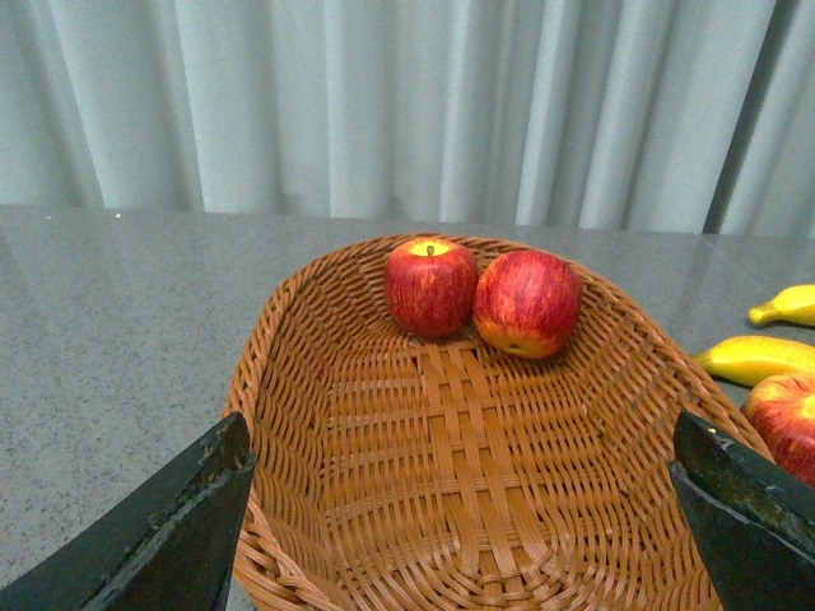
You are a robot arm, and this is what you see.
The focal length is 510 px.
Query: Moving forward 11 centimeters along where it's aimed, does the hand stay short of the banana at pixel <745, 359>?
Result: yes
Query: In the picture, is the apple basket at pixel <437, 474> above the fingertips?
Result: no
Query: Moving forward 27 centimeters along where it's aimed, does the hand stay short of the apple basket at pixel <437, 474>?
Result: no
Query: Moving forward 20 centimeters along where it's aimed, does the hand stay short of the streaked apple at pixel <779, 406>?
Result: no
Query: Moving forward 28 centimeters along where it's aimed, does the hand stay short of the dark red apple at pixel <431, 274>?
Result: no
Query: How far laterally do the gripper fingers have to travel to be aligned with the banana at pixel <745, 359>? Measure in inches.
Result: right by 9 inches
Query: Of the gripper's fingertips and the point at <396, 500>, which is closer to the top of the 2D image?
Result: the gripper's fingertips
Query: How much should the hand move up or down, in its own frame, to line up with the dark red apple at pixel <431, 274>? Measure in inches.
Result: down by 3 inches
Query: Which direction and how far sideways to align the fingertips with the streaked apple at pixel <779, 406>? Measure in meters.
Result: right by 0.18 meters
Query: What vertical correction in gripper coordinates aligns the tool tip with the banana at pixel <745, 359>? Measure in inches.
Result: down by 5 inches
